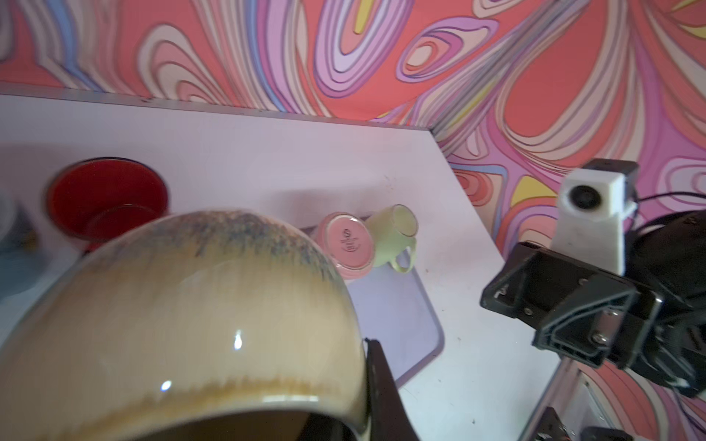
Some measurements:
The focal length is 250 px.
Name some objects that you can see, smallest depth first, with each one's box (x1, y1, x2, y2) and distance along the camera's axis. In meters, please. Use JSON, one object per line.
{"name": "red mug", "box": [46, 157, 168, 250], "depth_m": 0.275}
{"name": "pink cup", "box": [313, 212, 375, 280], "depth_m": 0.318}
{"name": "light green mug", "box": [364, 204, 418, 273], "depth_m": 0.390}
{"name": "purple tray", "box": [348, 265, 444, 388], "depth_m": 0.443}

